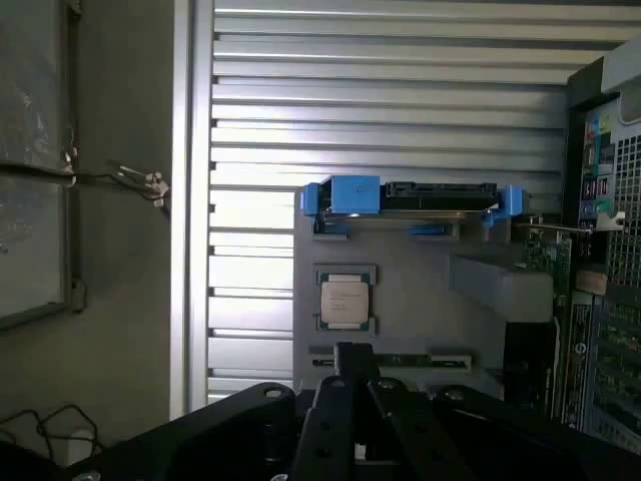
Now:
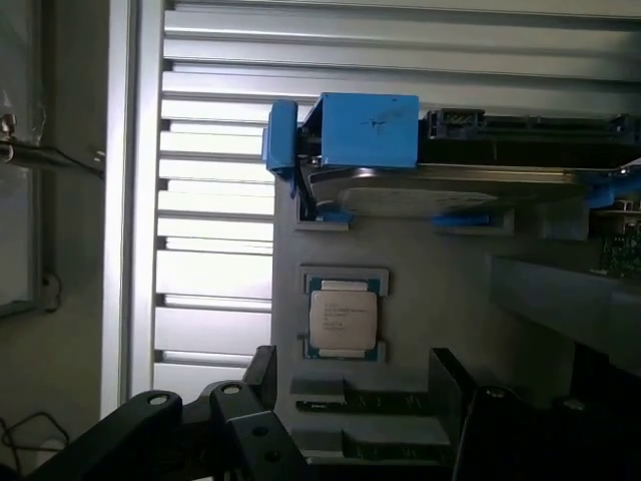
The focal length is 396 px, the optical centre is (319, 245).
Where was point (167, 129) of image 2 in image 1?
[215, 169]
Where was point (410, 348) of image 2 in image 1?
[393, 322]
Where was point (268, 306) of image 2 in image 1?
[290, 294]
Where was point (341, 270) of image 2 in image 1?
[342, 267]
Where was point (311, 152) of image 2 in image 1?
[326, 206]
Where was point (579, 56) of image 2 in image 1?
[509, 111]
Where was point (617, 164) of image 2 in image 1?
[484, 208]
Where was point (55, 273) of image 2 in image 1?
[81, 277]
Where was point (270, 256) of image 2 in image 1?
[292, 258]
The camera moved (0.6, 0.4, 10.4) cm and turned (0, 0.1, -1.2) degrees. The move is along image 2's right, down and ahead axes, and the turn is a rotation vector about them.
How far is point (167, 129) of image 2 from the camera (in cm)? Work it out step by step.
Match in image 1: (215, 169)
Lens distortion: small
With the camera's turn undone = (215, 169) rotated by (0, -0.1, 1.2) degrees = (216, 167)
Shift in x = 216 - 167 = 49 px
Pixels from centre = 216 - 319 = -103 px
Depth = (focal length * move right - pixels from centre * move ahead) / shift = (396 * 0.6 - (-103) * 10.4) / 49 = (237.6 - (-1071.2)) / 49 = 1308.8 / 49 = 26.7 cm
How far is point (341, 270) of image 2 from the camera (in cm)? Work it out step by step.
Match in image 1: (342, 267)
Lens distortion: small
With the camera's turn undone = (342, 267) rotated by (0, -0.1, 1.2) degrees = (341, 267)
Shift in y = 267 - 270 = -3 px, too small to triangulate
Estimated depth: about 25.2 cm
